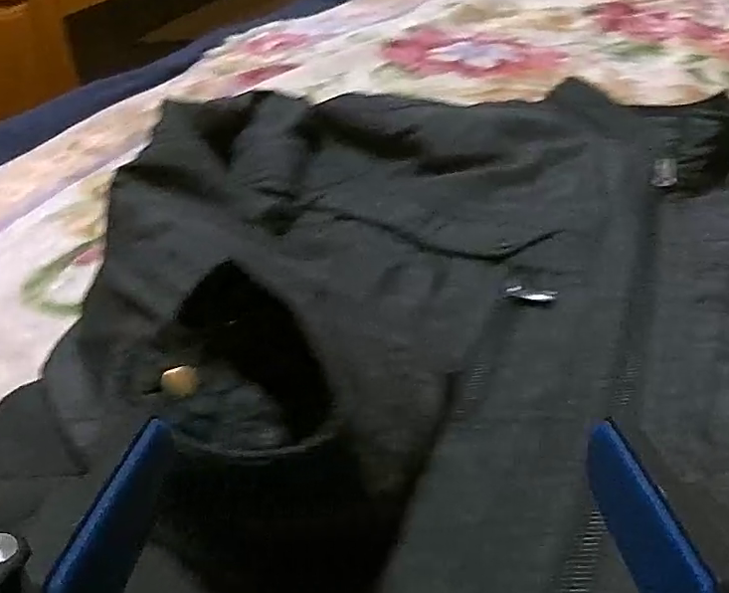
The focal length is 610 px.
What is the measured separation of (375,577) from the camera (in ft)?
0.577

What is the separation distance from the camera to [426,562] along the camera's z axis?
7.06 inches

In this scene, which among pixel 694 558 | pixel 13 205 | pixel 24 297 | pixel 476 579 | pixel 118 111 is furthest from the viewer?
pixel 118 111

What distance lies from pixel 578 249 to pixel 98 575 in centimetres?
27.7

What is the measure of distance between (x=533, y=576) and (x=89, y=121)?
69.2cm

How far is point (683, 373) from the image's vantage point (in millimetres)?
225

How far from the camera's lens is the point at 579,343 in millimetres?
247

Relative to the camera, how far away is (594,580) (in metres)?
0.166

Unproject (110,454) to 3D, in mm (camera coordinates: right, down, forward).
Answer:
(-41, 26, 94)

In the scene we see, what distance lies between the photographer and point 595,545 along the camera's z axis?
6.91 inches

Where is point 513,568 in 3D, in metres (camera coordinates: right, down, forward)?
(0.044, 0.081, 0.174)

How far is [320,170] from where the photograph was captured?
0.405 m

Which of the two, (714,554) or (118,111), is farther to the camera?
(118,111)

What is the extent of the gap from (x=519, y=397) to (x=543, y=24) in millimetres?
725

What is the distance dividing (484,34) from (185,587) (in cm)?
75.5

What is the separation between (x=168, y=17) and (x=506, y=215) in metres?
1.402

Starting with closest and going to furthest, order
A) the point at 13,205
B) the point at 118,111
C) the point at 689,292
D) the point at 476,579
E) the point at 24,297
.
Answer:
1. the point at 476,579
2. the point at 689,292
3. the point at 24,297
4. the point at 13,205
5. the point at 118,111

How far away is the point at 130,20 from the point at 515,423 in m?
1.454

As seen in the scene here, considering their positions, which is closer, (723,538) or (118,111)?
(723,538)

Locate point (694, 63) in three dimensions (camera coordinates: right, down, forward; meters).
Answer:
(0.377, -0.264, 0.621)

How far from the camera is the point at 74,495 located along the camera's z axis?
8.3cm

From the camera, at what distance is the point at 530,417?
219 millimetres

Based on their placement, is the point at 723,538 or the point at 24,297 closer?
the point at 723,538
